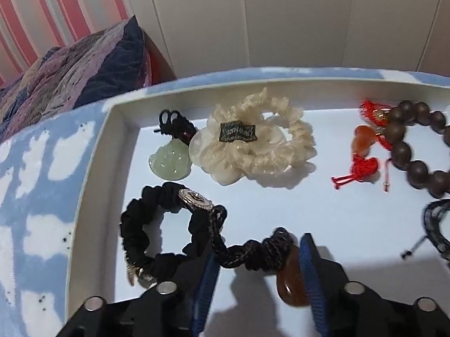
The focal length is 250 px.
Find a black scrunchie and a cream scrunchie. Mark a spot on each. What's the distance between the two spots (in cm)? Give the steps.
Black scrunchie: pixel (159, 268), depth ≈ 12.3 cm
Cream scrunchie: pixel (271, 153), depth ≈ 15.3 cm
Gap in the image plane ≈ 9.0 cm
Depth gap = 15.3 − 12.3 = 3.0 cm
Distance = √(gap in the image plane² + depth gap²) = √(9.0² + 3.0²) = 9.5 cm
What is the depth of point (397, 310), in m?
0.06
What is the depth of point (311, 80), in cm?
17.9
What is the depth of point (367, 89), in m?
0.19
